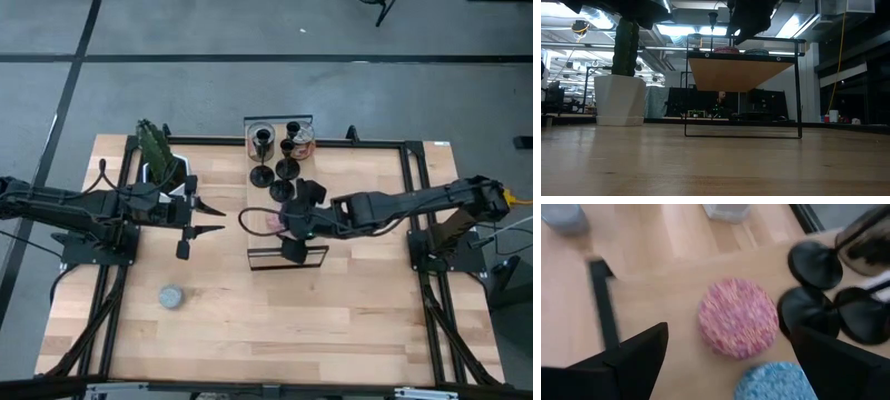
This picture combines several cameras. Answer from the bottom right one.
the blue disc seen at (775, 381) horizontal side vs hand - Right.
